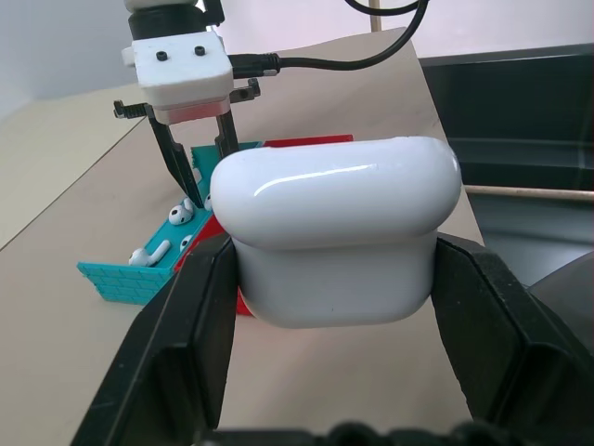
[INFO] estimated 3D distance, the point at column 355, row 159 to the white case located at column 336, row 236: 0.6in.
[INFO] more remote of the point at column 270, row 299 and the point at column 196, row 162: The point at column 196, row 162.
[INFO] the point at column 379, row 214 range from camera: 2.8in.
